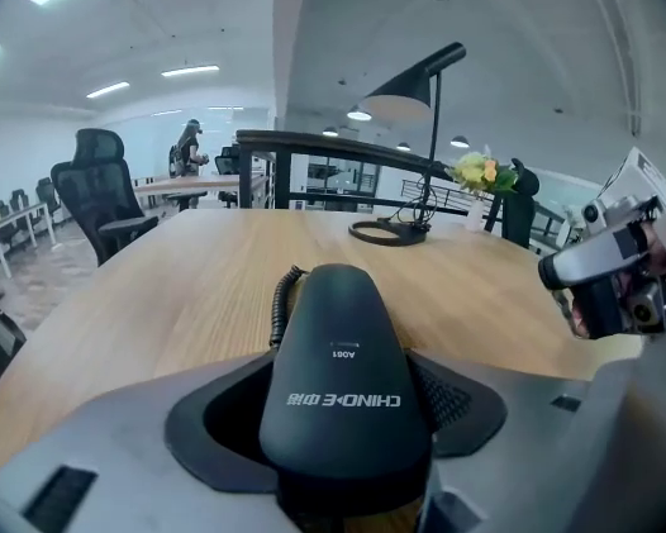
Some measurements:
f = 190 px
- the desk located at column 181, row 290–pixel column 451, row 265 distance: 418 mm.
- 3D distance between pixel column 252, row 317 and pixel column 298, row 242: 194 mm.
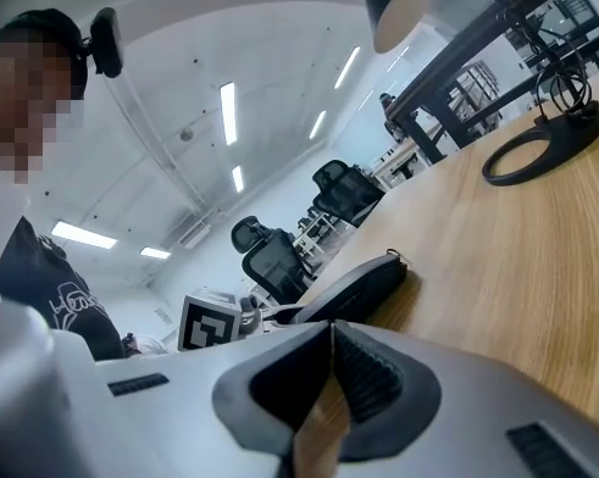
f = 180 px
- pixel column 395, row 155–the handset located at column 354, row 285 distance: 1667 mm.
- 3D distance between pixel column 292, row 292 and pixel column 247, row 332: 1019 mm.
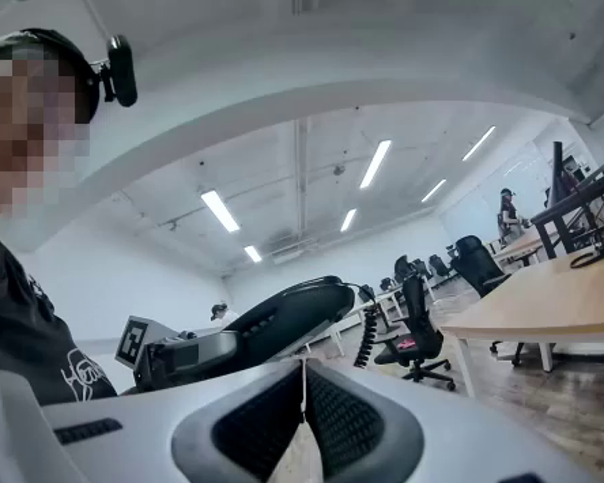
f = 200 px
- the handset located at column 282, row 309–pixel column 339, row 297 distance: 56 mm.
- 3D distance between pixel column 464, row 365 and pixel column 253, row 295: 5415 mm.
